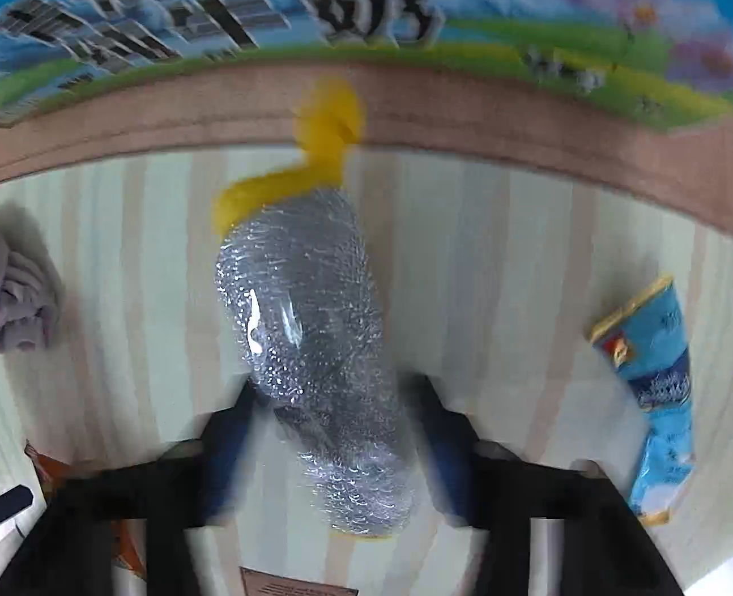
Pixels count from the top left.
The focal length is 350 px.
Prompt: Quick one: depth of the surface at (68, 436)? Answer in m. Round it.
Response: 0.15 metres

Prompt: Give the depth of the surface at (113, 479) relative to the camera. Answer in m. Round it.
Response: 0.06 metres

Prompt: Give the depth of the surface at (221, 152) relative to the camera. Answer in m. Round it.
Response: 0.11 metres

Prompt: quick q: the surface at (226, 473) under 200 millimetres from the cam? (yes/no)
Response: Yes

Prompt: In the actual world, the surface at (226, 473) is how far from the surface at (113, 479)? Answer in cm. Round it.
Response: 3 centimetres

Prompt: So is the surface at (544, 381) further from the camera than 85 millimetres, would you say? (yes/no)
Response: Yes

